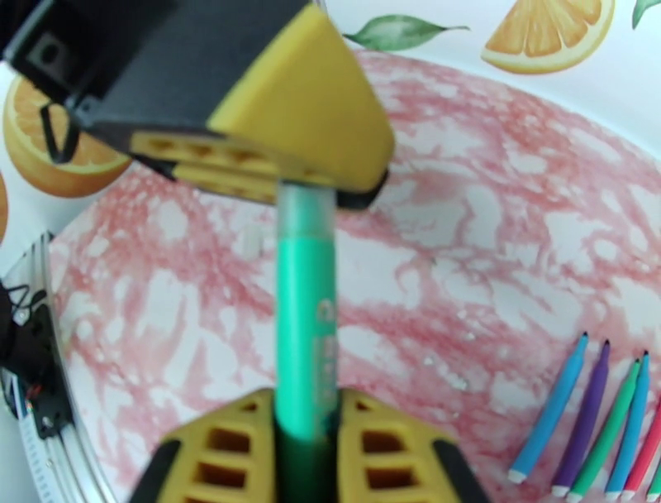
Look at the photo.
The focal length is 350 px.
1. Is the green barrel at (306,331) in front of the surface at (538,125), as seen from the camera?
yes
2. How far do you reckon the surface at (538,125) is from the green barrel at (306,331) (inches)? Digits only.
17.1
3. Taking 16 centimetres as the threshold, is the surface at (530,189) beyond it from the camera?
yes
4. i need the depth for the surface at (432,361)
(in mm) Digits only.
223
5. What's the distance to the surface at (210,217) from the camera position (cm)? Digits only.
38.2
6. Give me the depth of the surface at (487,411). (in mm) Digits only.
187
